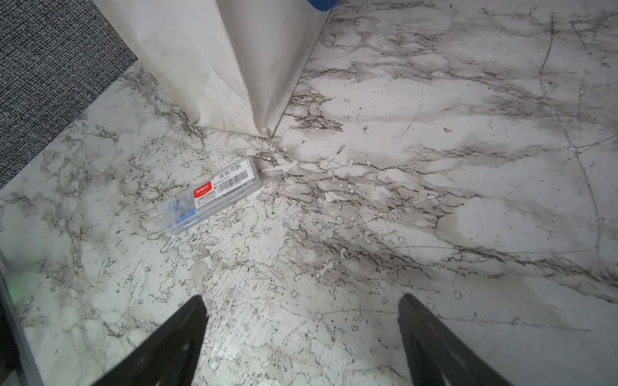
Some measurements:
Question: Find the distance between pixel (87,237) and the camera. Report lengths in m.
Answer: 0.296 meters.

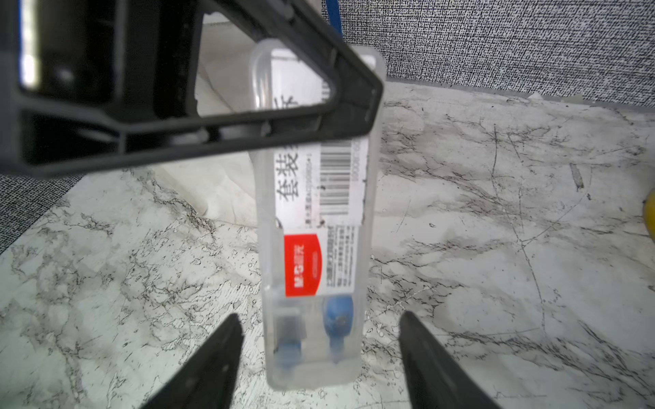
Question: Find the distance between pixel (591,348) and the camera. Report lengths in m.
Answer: 0.222 meters.

